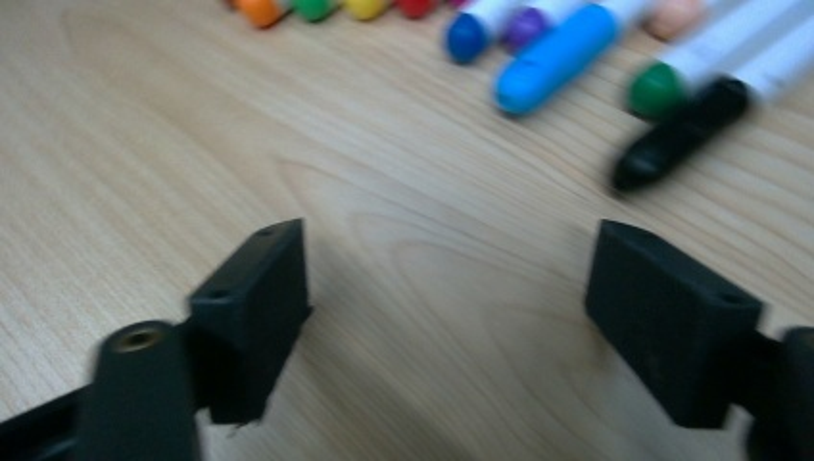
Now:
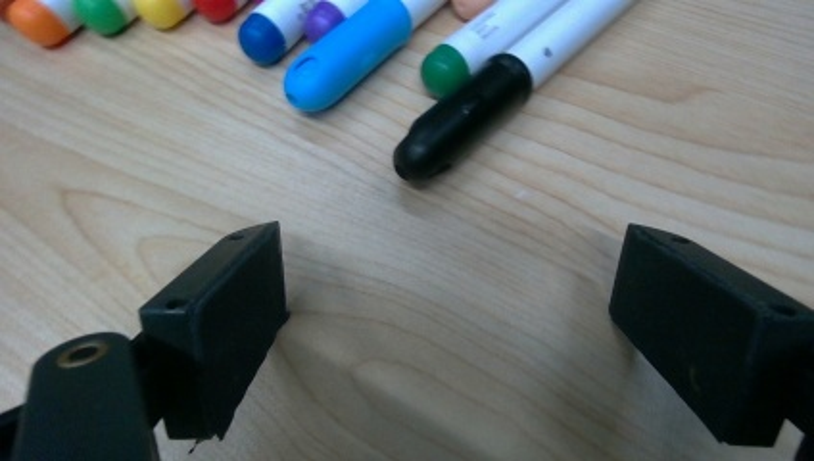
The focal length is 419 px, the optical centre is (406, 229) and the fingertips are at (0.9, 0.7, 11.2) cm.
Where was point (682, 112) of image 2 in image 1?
out of view
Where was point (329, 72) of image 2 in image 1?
[538, 77]
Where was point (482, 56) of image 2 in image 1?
[705, 79]
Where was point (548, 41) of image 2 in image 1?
[778, 71]
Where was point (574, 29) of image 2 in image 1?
[805, 61]
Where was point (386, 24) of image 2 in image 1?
[593, 36]
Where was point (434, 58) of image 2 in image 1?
[650, 76]
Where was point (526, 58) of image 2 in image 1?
[758, 86]
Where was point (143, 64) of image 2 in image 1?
[344, 51]
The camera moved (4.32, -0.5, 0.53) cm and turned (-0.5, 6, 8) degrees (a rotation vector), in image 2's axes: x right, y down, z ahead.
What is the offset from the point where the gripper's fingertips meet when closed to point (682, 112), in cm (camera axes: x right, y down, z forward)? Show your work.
Match in image 1: out of view, so can't triangulate
Depth ≈ 13.0 cm
Right of the camera ≈ 8.7 cm
Down from the camera ≈ -3.7 cm
Offset = (right, down, depth) - fingertips = (8.7, -3.7, 13.0) - (0.9, 0.7, 11.2) = (7.8, -4.4, 1.8) cm
Between the fingers? no
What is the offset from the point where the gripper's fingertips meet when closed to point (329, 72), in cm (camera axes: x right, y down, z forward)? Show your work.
Match in image 1: (538, 77)
Lens distortion: small
Without the rotation = (538, 77) rotated by (0.5, -6, -8) degrees = (470, 63)
Disparity in x = 470 - 329 = 141 px
Pixels from centre = 470 - 406 = 64 px
Depth = (focal length × move right - pixels from centre × move ahead) / disparity = (419 × 4.32 - 64 × 0.53) / 141 = (1810.08 - 33.92) / 141 = 1776.16 / 141 = 12.6 cm
Right of the camera = (x - centre x) × depth / focal length = (329 - 406) × 12.6 / 419 = -2.3 cm
Down from the camera = (y - centre y) × depth / focal length = (72 - 229) × 12.6 / 419 = -4.7 cm
Offset = (right, down, depth) - fingertips = (-2.3, -4.7, 12.6) - (0.9, 0.7, 11.2) = (-3.2, -5.4, 1.4) cm
Between the fingers? no
